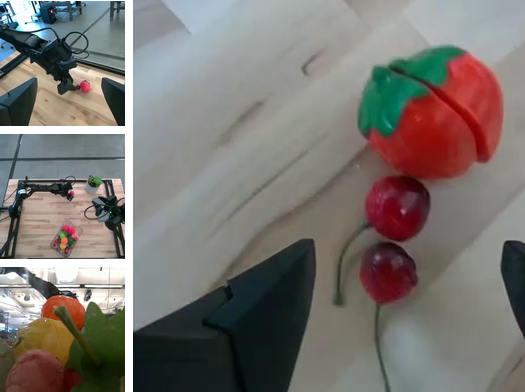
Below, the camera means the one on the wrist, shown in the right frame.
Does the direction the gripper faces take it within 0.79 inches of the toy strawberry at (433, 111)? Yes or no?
No
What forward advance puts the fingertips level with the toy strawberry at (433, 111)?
About 1.2 centimetres
